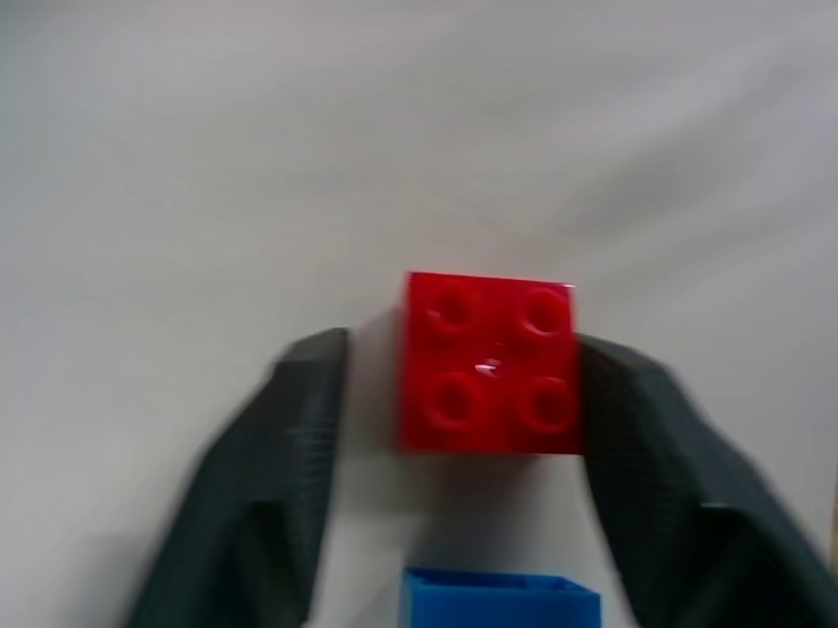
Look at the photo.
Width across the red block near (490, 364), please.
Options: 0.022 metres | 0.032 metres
0.032 metres
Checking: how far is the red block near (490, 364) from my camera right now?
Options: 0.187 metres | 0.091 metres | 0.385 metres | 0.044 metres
0.091 metres
